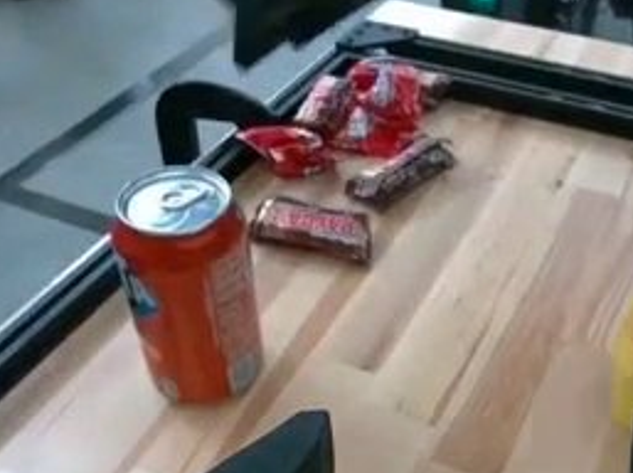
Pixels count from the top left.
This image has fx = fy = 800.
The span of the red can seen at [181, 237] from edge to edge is 6.3cm.
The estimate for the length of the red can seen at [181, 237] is 12.7cm.
